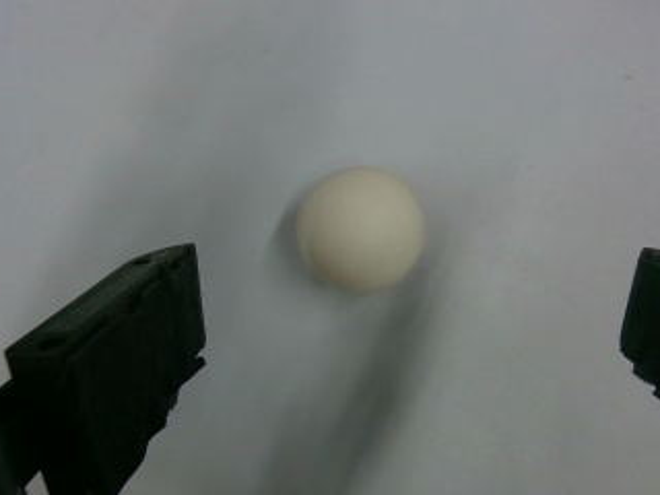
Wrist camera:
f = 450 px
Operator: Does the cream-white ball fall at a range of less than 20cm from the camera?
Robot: yes
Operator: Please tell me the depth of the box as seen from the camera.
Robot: I can't find the box in this picture.
